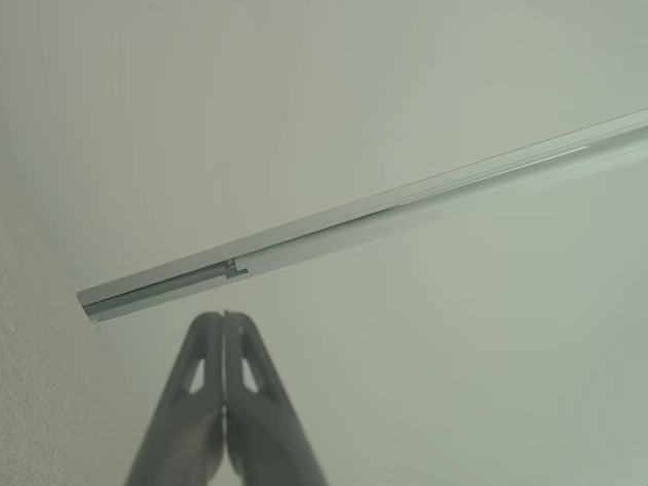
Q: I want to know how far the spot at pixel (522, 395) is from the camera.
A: Somewhere near 1066 mm.
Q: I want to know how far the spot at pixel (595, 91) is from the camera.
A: Somewhere near 788 mm.
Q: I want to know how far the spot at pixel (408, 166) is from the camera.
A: Somewhere near 767 mm.
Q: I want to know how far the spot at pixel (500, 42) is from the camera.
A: Somewhere near 717 mm.
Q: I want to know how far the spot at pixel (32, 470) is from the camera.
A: Somewhere near 239 mm.
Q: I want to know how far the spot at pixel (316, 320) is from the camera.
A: Somewhere near 862 mm.
